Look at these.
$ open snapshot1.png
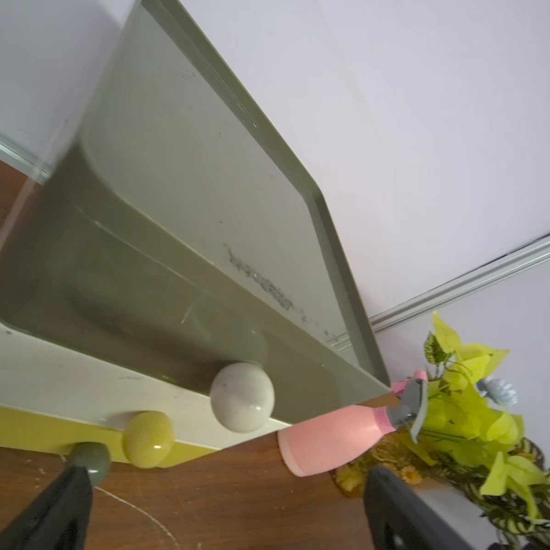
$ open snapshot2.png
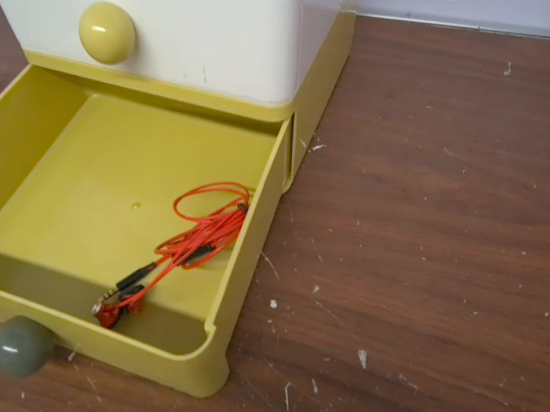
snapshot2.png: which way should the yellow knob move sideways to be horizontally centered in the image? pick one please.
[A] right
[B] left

[A] right

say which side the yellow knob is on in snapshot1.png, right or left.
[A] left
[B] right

[A] left

